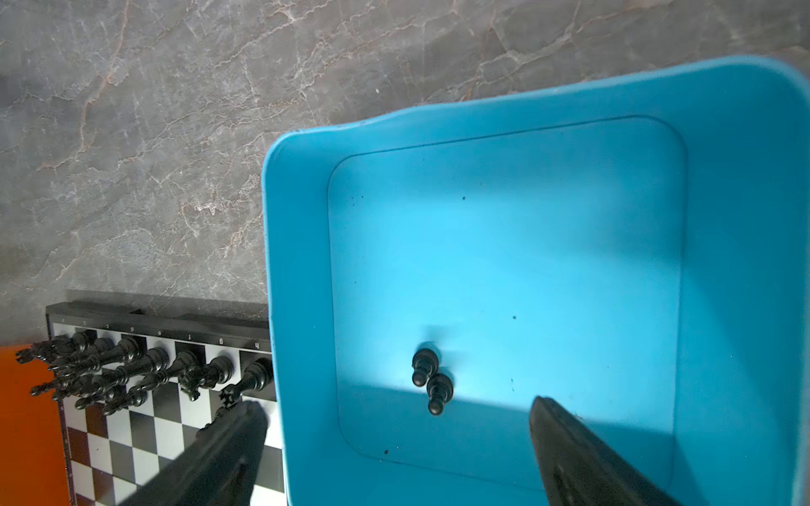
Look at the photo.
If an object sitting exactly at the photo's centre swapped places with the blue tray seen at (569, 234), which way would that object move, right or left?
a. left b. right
b
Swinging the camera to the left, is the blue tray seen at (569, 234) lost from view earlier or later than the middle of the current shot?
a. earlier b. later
a
